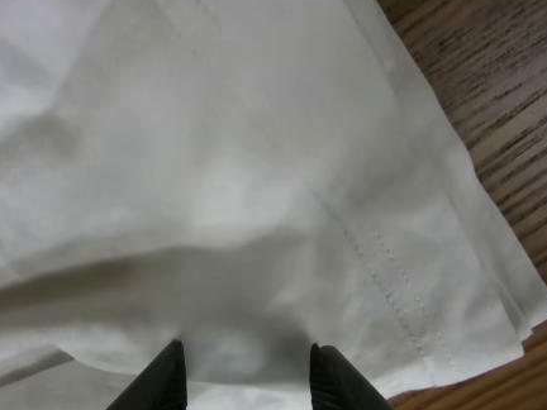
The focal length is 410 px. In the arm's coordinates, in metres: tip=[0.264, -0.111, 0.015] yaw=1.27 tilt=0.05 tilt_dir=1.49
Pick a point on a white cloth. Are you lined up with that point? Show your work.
White cloth: at (165, 167)
Spot straight below the gripper: (254, 309)
Offset right in the picture ≈ -0.020 m
Offset up in the picture ≈ 0.041 m
Picture right, in the arm's axes = (cos(yaw), sin(yaw)) = (cos(1.27), sin(1.27)) = (0.296, 0.955)
Picture up, in the arm's axes = (-sin(yaw), cos(yaw)) = (-0.955, 0.296)
Move = offset right × picture right + offset up × picture up = -0.020 × (0.296, 0.955) + 0.041 × (-0.955, 0.296) = (-0.045, -0.007) m
Goal = tip + move = (0.264, -0.111) + (-0.045, -0.007) = (0.219, -0.118) m
Distance to move = √((-0.045)² + (-0.007)²) = 0.046 m
Lined up (within 0.02 m)? 0.046 ≥ 0.02, so no
